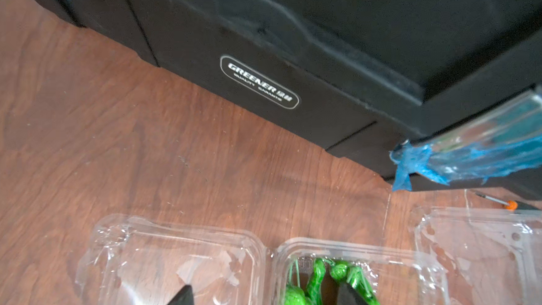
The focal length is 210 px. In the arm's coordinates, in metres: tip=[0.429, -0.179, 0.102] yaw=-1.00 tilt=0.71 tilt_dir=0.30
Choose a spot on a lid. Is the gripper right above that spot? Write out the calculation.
Lid: pixel (142, 258)
Going straight down, the gripper lands at: (247, 254)
Gap right in the picture ≈ -0.081 m
Gap up in the picture ≈ 0.000 m
Picture right, in the arm's axes = (cos(yaw), sin(yaw)) = (cos(-1.00), sin(-1.00)) = (0.540, -0.841)
Picture up, in the arm's axes = (-sin(yaw), cos(yaw)) = (0.841, 0.540)
Move = gap right × picture right + gap up × picture up = -0.081 × (0.540, -0.841) + 0.000 × (0.841, 0.540) = (-0.044, 0.068) m
New position = tip + move = (0.429, -0.179) + (-0.044, 0.068) = (0.385, -0.111) m
Length of the move = √((-0.044)² + 0.068²) = 0.081 m
Lined up (within 0.02 m)? 0.081 ≥ 0.02, so no
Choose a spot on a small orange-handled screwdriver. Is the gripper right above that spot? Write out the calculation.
Small orange-handled screwdriver: pixel (512, 204)
Going straight down, the gripper lands at: (247, 254)
Gap right in the picture ≈ 0.317 m
Gap up in the picture ≈ 0.042 m
Picture right, in the arm's axes = (cos(yaw), sin(yaw)) = (cos(-1.00), sin(-1.00)) = (0.540, -0.841)
Picture up, in the arm's axes = (-sin(yaw), cos(yaw)) = (0.841, 0.540)
Move = gap right × picture right + gap up × picture up = 0.317 × (0.540, -0.841) + 0.042 × (0.841, 0.540) = (0.207, -0.244) m
New position = tip + move = (0.429, -0.179) + (0.207, -0.244) = (0.636, -0.423) m
Length of the move = √(0.207² + (-0.244)²) = 0.320 m
Lined up (within 0.02 m)? 0.320 ≥ 0.02, so no
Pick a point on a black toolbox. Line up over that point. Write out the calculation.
Black toolbox: pixel (368, 65)
Going straight down, the gripper lands at: (247, 254)
Gap right in the picture ≈ 0.040 m
Gap up in the picture ≈ 0.092 m
Picture right, in the arm's axes = (cos(yaw), sin(yaw)) = (cos(-1.00), sin(-1.00)) = (0.540, -0.841)
Picture up, in the arm's axes = (-sin(yaw), cos(yaw)) = (0.841, 0.540)
Move = gap right × picture right + gap up × picture up = 0.040 × (0.540, -0.841) + 0.092 × (0.841, 0.540) = (0.099, 0.016) m
New position = tip + move = (0.429, -0.179) + (0.099, 0.016) = (0.528, -0.163) m
Length of the move = √(0.099² + 0.016²) = 0.100 m
Lined up to begin with (within 0.02 m)? 0.100 ≥ 0.02, so no
